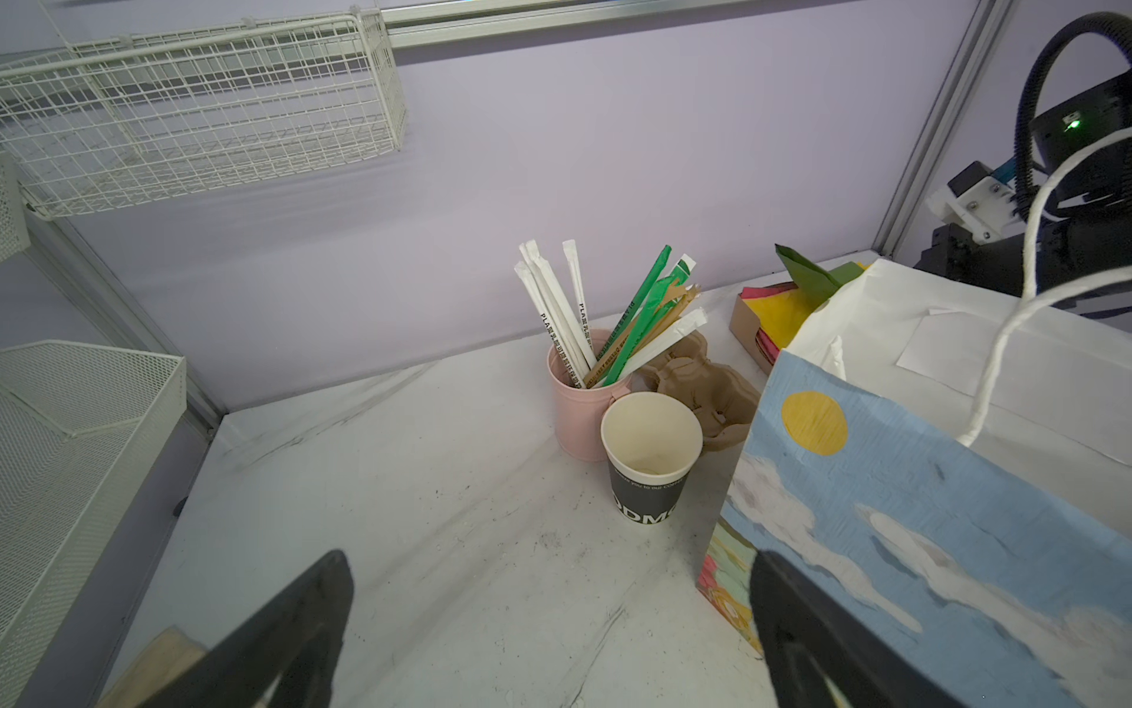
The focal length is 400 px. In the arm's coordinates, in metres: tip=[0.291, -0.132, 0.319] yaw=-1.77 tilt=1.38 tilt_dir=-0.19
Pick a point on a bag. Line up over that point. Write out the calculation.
Bag: at (918, 491)
Spot straight below the gripper: below the image
Error right in the image ~ 0.145 m
Error up in the image ~ 0.050 m
Image right, in the arm's axes = (cos(yaw), sin(yaw)) = (cos(-1.77), sin(-1.77)) = (-0.198, -0.980)
Image up, in the arm's axes = (-sin(yaw), cos(yaw)) = (0.980, -0.198)
Move = error right * image right + error up * image up = 0.145 * (-0.198, -0.980) + 0.050 * (0.980, -0.198) = (0.020, -0.152) m
Target = tip + move = (0.291, -0.132) + (0.020, -0.152) = (0.311, -0.284) m
Length of the move = sqrt(0.020**2 + (-0.152)**2) = 0.153 m
Lined up before the move (within 0.02 m)? 0.153 >= 0.02, so no
